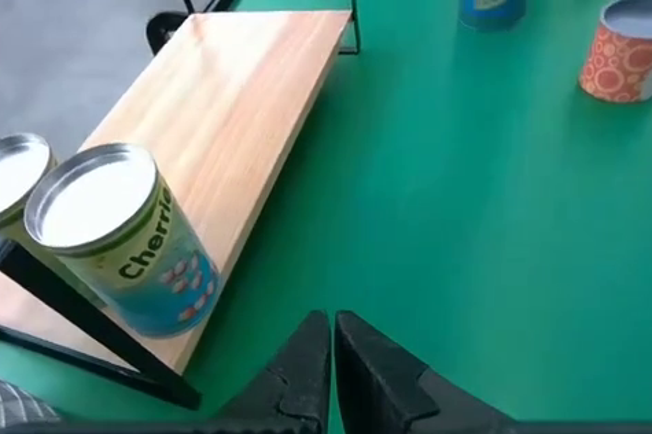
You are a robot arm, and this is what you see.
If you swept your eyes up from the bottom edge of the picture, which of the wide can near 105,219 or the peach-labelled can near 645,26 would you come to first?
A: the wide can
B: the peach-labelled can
A
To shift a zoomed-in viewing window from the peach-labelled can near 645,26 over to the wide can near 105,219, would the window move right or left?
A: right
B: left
B
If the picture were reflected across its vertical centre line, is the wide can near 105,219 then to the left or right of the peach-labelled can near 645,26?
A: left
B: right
B
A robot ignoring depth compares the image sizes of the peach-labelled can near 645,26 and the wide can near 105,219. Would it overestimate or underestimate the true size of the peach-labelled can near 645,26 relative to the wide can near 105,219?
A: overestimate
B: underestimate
B
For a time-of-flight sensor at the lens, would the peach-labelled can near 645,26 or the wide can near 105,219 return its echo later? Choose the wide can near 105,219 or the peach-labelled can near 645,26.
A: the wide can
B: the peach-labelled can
B
